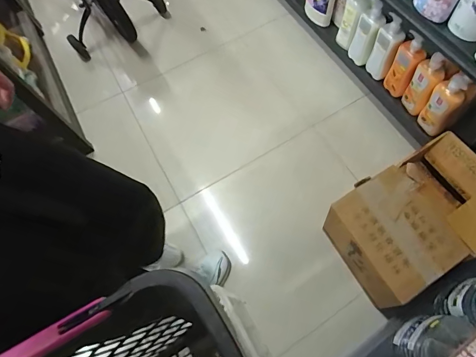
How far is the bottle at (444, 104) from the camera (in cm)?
107.7
